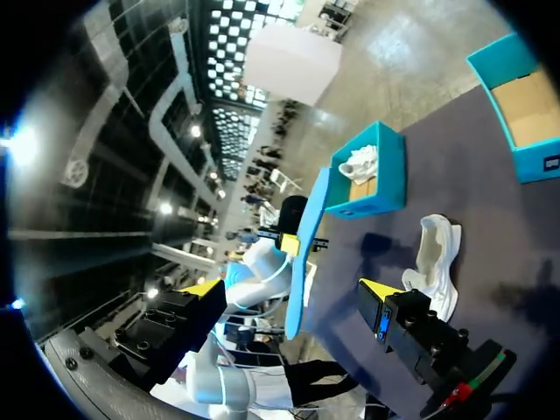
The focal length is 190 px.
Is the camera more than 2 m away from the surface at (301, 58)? yes
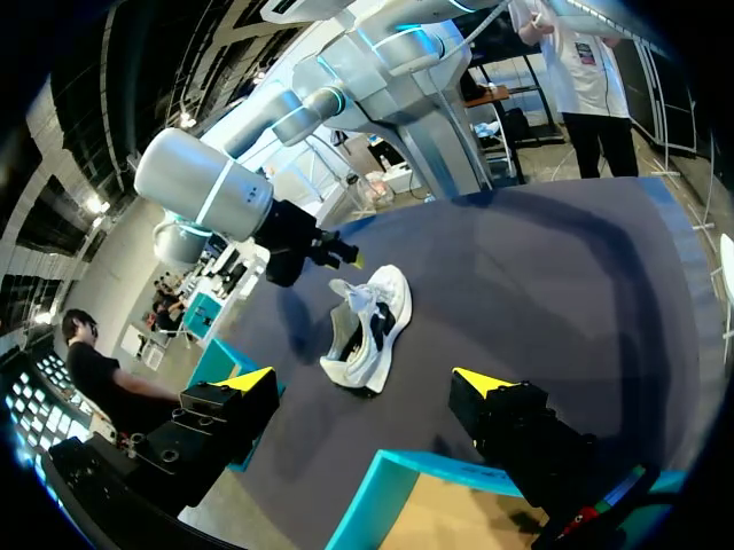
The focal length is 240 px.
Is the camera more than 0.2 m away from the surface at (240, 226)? yes
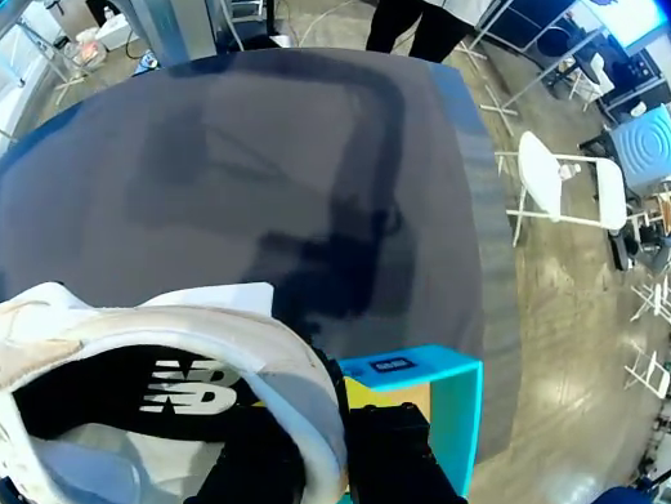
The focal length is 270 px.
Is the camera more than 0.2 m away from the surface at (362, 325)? yes
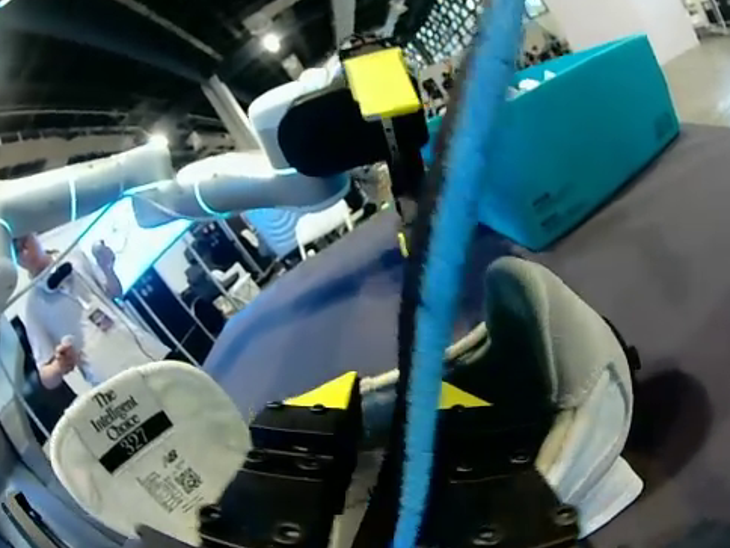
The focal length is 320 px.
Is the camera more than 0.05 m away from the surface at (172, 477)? yes
